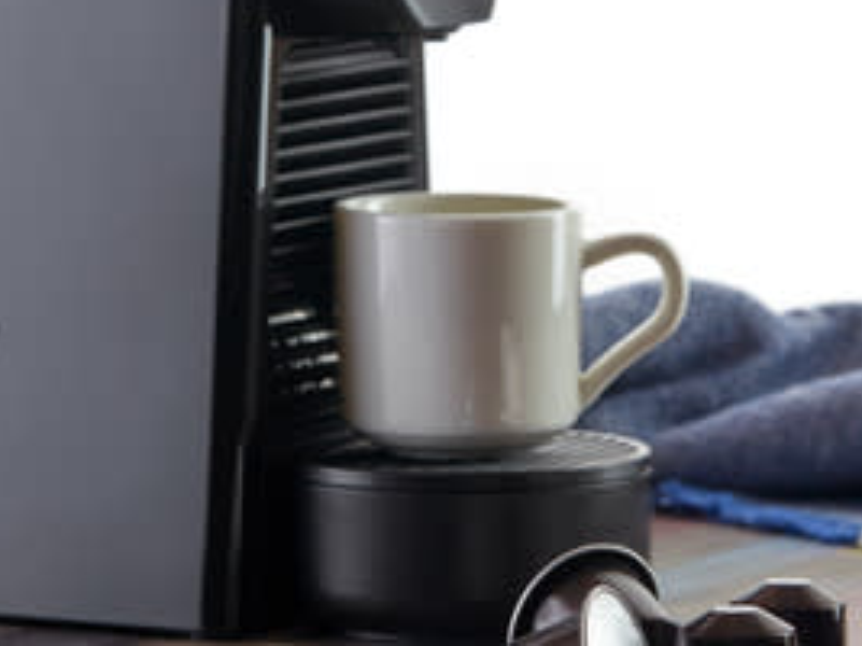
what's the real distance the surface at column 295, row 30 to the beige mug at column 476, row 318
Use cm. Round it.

8

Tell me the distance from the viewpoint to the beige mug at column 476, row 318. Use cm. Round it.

107

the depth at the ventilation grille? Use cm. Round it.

110

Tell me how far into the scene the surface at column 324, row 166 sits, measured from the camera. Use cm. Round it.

111

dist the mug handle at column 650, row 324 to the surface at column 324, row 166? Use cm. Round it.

8

